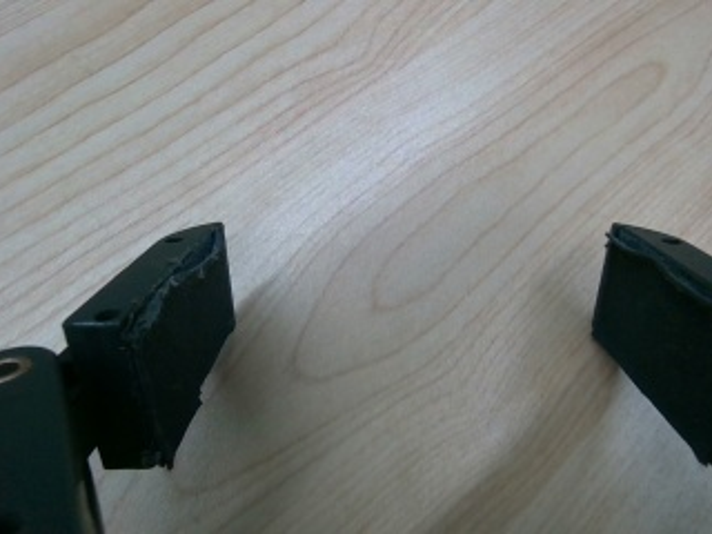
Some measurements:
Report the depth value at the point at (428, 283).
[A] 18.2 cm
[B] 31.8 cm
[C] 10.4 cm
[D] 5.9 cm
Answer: C
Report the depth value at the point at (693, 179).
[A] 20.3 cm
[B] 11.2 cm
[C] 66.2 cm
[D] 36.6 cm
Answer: B
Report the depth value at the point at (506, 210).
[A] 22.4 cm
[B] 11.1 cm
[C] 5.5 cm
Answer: B
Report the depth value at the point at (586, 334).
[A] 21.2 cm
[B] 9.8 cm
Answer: B
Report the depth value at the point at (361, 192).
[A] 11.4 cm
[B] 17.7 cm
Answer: A
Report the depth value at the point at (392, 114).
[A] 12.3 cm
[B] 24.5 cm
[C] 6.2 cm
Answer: A
